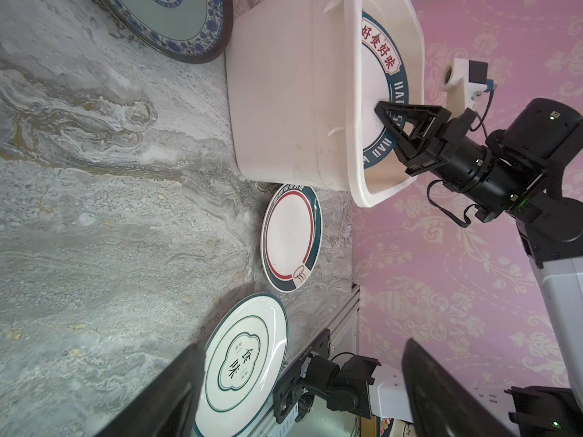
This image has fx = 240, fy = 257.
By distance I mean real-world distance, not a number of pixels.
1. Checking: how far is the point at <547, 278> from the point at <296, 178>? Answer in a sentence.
distance from the point at <547, 278> to the point at <296, 178> is roughly 12.0 inches
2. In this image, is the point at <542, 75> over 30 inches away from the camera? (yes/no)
no
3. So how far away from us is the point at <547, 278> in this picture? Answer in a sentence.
The z-distance from the camera to the point at <547, 278> is 10.5 inches.
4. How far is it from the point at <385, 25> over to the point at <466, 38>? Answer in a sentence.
The distance from the point at <385, 25> to the point at <466, 38> is 12.8 inches.
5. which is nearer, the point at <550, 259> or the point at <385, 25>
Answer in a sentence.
Depth-wise, of the point at <550, 259> and the point at <385, 25>, the nearer is the point at <550, 259>.
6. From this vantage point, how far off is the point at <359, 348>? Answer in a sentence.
The estimated depth of the point at <359, 348> from the camera is 31.6 inches.
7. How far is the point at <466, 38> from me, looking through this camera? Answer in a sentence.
From where the picture was taken, the point at <466, 38> is about 20.3 inches away.
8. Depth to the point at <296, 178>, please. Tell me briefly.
The camera depth at the point at <296, 178> is 10.9 inches.
